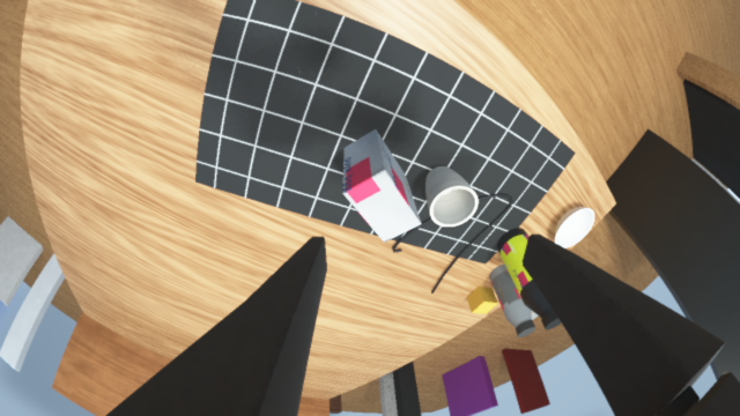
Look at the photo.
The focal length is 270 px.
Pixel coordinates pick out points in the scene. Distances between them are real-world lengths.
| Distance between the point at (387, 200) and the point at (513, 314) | 30 cm |
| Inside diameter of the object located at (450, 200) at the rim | 4 cm |
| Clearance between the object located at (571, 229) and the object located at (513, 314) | 8 cm |
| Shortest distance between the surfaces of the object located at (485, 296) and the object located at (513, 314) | 2 cm |
